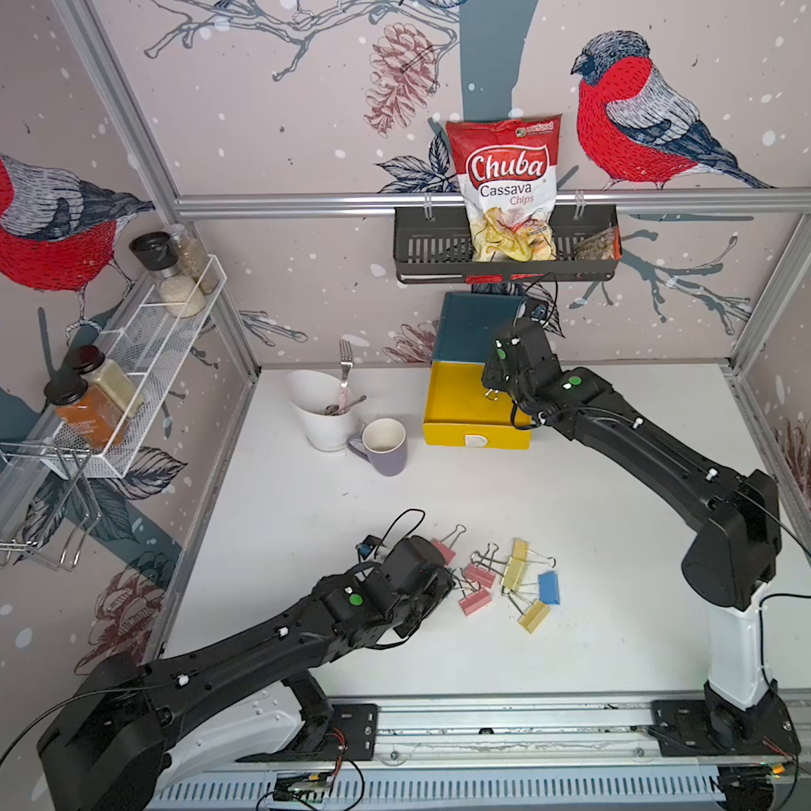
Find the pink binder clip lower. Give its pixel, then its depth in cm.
(469, 603), 86.1 cm
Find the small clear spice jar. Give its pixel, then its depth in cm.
(196, 264), 87.4 cm
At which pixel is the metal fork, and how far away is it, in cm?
(346, 350), 104.0 cm
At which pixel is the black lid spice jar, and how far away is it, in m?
(180, 295), 0.842 m
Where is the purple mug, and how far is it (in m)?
(384, 441), 1.015 m
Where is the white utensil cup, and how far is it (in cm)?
(315, 396), 105.3 cm
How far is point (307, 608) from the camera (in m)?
0.567
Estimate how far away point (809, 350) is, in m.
1.012
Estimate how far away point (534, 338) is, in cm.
64.0
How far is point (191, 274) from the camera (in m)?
0.865
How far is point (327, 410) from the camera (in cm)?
109.9
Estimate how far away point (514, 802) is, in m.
0.695
